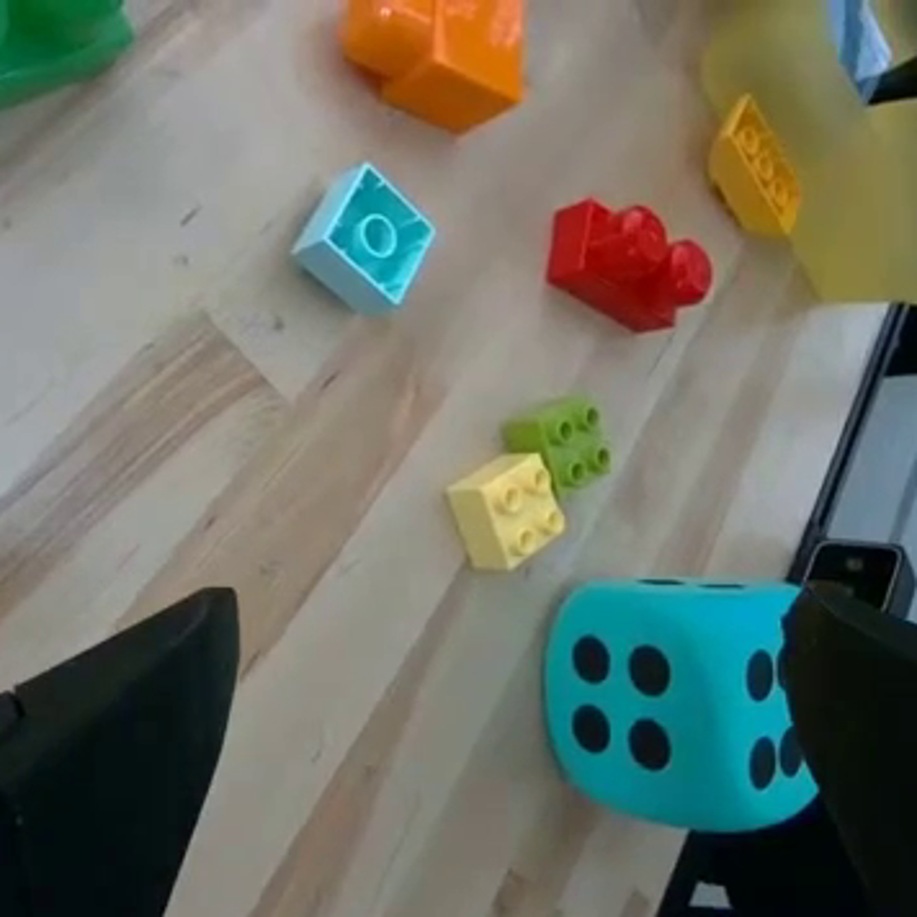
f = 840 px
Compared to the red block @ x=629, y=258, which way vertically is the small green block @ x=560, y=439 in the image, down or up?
down

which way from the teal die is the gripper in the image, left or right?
left

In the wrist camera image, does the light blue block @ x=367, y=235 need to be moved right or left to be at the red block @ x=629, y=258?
right

